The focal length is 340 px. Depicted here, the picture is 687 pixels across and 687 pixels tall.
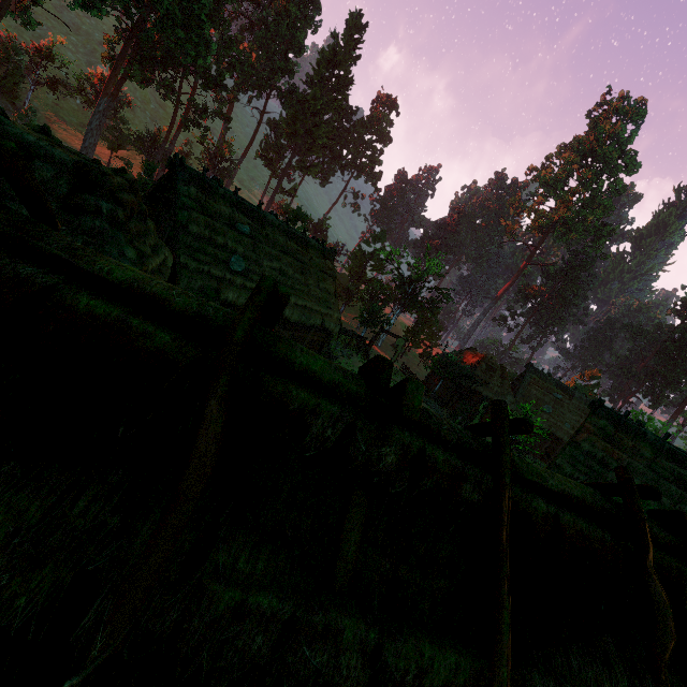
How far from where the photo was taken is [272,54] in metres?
45.7

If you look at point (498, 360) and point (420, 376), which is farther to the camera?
point (498, 360)

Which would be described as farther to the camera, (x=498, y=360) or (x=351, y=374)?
(x=498, y=360)

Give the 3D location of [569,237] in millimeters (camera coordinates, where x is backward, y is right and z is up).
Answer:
(-58250, 38318, 17930)

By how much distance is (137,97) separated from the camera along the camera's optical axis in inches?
2264

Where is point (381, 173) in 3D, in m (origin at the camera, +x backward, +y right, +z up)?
(-63.62, 7.06, 31.51)

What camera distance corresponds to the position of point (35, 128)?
10742mm

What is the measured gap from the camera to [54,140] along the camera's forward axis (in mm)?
10945

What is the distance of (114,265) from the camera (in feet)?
7.50

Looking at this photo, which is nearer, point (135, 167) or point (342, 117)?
point (135, 167)

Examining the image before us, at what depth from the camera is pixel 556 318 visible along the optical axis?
2699 inches

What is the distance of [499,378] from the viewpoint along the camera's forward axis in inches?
1391

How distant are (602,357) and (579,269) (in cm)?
1903

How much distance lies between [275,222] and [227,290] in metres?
6.57

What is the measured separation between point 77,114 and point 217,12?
25358mm

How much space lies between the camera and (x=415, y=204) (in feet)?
259

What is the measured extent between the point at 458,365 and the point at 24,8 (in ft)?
155

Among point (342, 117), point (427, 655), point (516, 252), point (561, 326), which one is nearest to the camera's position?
point (427, 655)

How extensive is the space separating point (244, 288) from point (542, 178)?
214ft

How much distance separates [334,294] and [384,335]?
2150cm

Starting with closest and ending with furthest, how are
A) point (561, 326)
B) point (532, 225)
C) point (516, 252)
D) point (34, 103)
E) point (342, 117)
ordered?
point (34, 103), point (342, 117), point (532, 225), point (561, 326), point (516, 252)

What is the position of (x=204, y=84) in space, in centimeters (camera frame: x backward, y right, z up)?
(-3772, -1526, 2847)

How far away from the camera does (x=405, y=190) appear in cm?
7044
